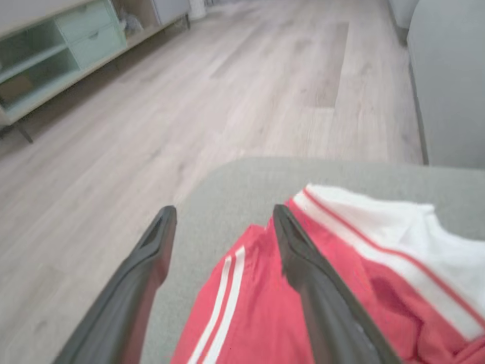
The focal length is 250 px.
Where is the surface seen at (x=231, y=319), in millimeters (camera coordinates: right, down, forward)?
(-7, 86, 150)

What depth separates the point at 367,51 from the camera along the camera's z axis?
1.413 meters

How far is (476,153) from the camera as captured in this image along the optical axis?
0.432 metres

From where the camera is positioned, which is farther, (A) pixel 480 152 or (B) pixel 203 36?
(B) pixel 203 36

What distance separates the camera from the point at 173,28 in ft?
8.490

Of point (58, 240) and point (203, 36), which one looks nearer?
point (58, 240)

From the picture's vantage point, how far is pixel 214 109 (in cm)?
122.2

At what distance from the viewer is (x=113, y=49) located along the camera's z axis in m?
1.667

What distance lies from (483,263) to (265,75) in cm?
141.2

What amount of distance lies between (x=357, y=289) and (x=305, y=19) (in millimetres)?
2367

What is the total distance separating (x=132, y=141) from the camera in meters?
1.130

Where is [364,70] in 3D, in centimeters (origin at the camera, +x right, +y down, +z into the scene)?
(59.7, -54.4, 126.0)

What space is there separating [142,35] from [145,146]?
1.373 meters

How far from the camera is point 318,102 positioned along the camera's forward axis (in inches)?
44.00

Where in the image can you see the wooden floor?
[152,101]

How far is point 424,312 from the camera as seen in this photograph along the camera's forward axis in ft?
0.443

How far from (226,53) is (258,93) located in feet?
2.278
